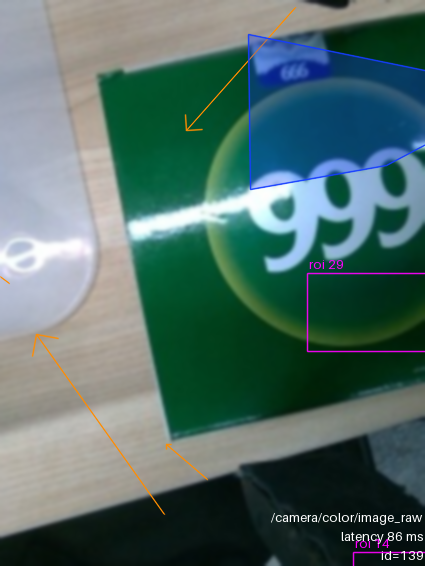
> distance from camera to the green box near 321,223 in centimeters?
9.1 cm
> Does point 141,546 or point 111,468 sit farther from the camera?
point 141,546
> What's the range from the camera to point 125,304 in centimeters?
17.0 cm
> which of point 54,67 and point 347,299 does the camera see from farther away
point 54,67
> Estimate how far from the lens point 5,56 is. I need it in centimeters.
16.9 cm
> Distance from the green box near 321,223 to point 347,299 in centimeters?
1.6 cm
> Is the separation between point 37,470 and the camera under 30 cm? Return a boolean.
true
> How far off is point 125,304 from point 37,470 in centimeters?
6.5 cm
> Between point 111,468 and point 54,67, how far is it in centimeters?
14.9 cm
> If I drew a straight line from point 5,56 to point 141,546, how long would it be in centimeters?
22.8 cm
